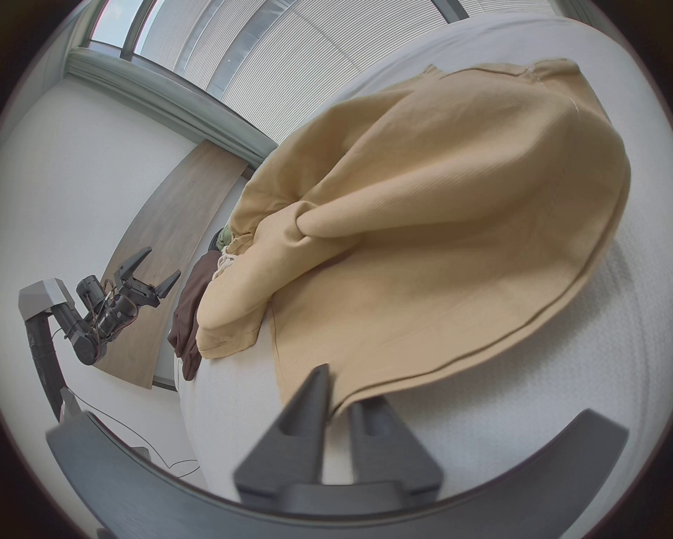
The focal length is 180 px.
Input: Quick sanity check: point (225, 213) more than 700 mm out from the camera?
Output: yep
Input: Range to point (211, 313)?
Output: About 170 mm.
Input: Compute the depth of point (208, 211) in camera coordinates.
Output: That's 909 mm.
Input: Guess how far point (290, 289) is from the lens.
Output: Its depth is about 157 mm.
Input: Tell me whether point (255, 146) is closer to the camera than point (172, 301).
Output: nope
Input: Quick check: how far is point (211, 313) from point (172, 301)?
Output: Roughly 827 mm.
